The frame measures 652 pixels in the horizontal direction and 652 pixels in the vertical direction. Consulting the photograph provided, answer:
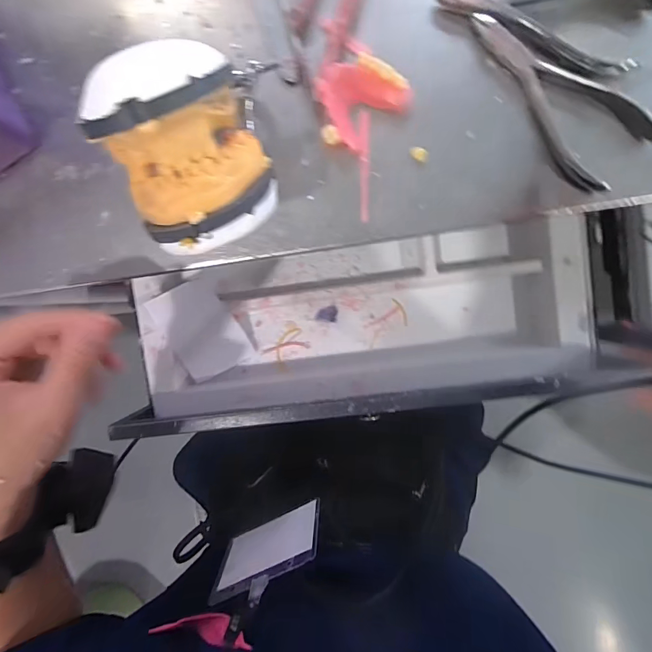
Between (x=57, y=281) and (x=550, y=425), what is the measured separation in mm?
1214

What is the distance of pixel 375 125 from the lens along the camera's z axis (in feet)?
0.87

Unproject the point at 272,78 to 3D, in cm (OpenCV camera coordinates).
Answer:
(-3.5, -16.0, 26.8)

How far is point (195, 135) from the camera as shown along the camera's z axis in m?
0.18

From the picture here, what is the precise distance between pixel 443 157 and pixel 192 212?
0.539 feet

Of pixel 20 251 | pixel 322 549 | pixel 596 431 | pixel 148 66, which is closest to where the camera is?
pixel 148 66

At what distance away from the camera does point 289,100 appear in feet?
0.88

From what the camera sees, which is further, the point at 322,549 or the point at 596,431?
the point at 596,431

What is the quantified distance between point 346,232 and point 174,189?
12.1 cm

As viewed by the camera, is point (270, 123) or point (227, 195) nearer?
point (227, 195)

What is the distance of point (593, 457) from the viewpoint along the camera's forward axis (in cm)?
107.5

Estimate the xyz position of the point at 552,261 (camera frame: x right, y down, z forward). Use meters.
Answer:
(0.221, -0.063, 0.403)

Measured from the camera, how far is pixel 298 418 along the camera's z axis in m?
0.39

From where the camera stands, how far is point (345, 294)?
42.8 centimetres

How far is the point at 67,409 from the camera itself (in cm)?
23.2

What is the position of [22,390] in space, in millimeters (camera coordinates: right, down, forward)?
(-165, 35, 225)

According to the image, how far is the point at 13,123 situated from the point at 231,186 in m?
0.19

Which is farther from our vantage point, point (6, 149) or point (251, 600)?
point (251, 600)

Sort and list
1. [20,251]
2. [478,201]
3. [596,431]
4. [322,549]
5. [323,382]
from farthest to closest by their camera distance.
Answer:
1. [596,431]
2. [323,382]
3. [322,549]
4. [20,251]
5. [478,201]

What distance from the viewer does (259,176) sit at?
21.2 centimetres

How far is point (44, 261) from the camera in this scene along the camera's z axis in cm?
29.5

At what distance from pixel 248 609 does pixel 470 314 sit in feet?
1.10

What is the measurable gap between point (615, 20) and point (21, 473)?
0.44 metres
